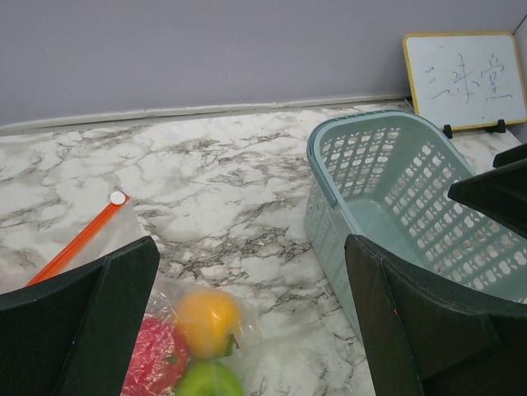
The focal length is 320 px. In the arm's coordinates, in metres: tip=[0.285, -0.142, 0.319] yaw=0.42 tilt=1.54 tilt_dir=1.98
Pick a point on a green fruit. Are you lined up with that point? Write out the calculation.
Green fruit: pixel (207, 379)
Spot straight below the gripper: (236, 366)
Gap right in the image ≈ -0.028 m
Gap up in the image ≈ -0.017 m
Image right, in the arm's axes = (cos(yaw), sin(yaw)) = (cos(0.42), sin(0.42)) = (0.913, 0.408)
Image up, in the arm's axes = (-sin(yaw), cos(yaw)) = (-0.408, 0.913)
Move = gap right × image right + gap up × image up = -0.028 × (0.913, 0.408) + (-0.017) × (-0.408, 0.913) = (-0.019, -0.027) m
New position = tip + move = (0.285, -0.142) + (-0.019, -0.027) = (0.266, -0.169) m
Length of the move = √((-0.019)² + (-0.027)²) = 0.033 m
Lined up (within 0.02 m)? 0.033 ≥ 0.02, so no
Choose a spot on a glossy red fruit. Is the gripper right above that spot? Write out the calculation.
Glossy red fruit: pixel (160, 356)
Spot straight below the gripper: (236, 366)
Gap right in the image ≈ -0.073 m
Gap up in the image ≈ -0.005 m (measured parallel to the ground, though from here the point appears above the landing spot)
Image right, in the arm's axes = (cos(yaw), sin(yaw)) = (cos(0.42), sin(0.42)) = (0.913, 0.408)
Image up, in the arm's axes = (-sin(yaw), cos(yaw)) = (-0.408, 0.913)
Move = gap right × image right + gap up × image up = -0.073 × (0.913, 0.408) + (-0.005) × (-0.408, 0.913) = (-0.065, -0.034) m
New position = tip + move = (0.285, -0.142) + (-0.065, -0.034) = (0.220, -0.176) m
Length of the move = √((-0.065)² + (-0.034)²) = 0.073 m
Lined up (within 0.02 m)? 0.073 ≥ 0.02, so no
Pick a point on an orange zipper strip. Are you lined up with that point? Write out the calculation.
Orange zipper strip: pixel (92, 230)
Spot straight below the gripper: (236, 366)
Gap right in the image ≈ -0.154 m
Gap up in the image ≈ 0.104 m
Image right, in the arm's axes = (cos(yaw), sin(yaw)) = (cos(0.42), sin(0.42)) = (0.913, 0.408)
Image up, in the arm's axes = (-sin(yaw), cos(yaw)) = (-0.408, 0.913)
Move = gap right × image right + gap up × image up = -0.154 × (0.913, 0.408) + 0.104 × (-0.408, 0.913) = (-0.183, 0.032) m
New position = tip + move = (0.285, -0.142) + (-0.183, 0.032) = (0.102, -0.110) m
Length of the move = √((-0.183)² + 0.032²) = 0.186 m
Lined up (within 0.02 m)? 0.186 ≥ 0.02, so no
